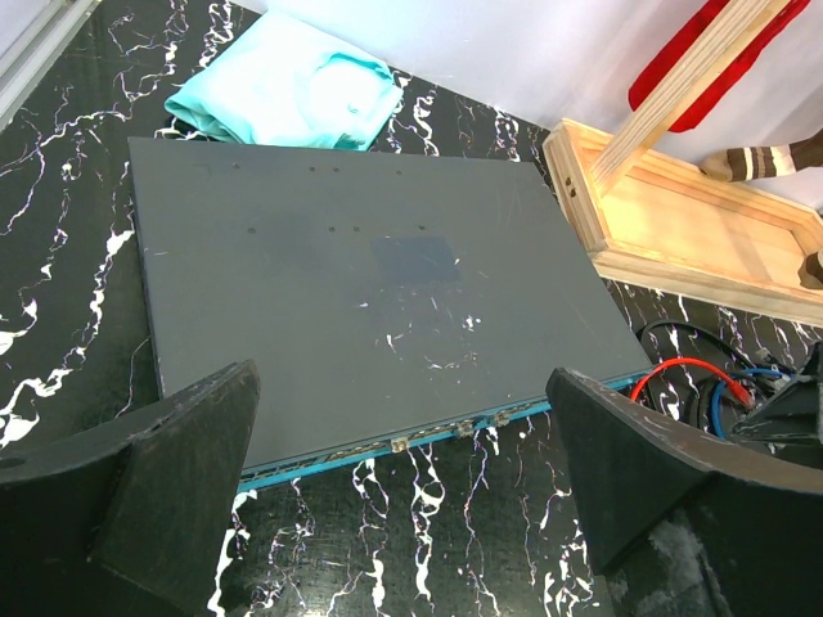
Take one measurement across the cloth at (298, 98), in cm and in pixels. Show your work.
True size ≈ 18.4 cm
Opposite edges: (215, 60), (376, 134)
Apparent size = √((376 - 215)² + (134 - 60)²) = 177 px
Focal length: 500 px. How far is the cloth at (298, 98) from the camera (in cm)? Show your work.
Distance = focal length × true size / apparent size = 500 × 18.4 / 177 = 52.0 cm
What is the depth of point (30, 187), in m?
0.389
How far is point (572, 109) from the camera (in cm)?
74.2
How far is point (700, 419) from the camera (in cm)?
55.4
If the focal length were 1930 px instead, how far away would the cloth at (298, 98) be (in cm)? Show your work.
Distance = focal length × true size / apparent size = 1930 × 18.4 / 177 = 200.6 cm
